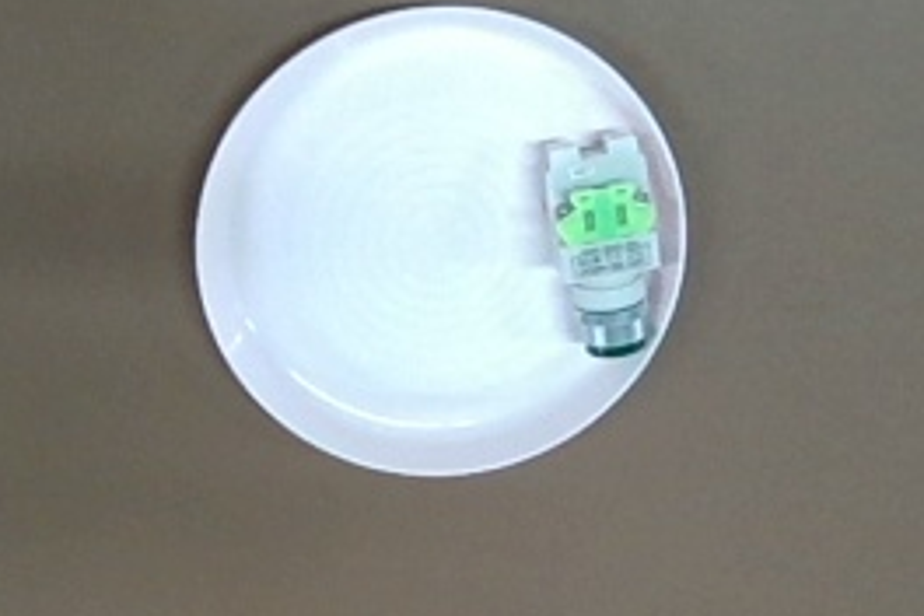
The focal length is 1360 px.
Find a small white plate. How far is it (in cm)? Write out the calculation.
Location: (383, 295)
Opposite edges: (197, 241), (684, 241)
Size in the image = 684 - 197 = 487 px
True size ≈ 18.3 cm
Distance from the camera = focal length * true size / size in the image = 1360 * 18.3 / 487 = 51.1 cm
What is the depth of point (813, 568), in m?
0.58
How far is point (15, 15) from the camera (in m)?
0.49
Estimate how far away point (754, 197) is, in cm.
52.2
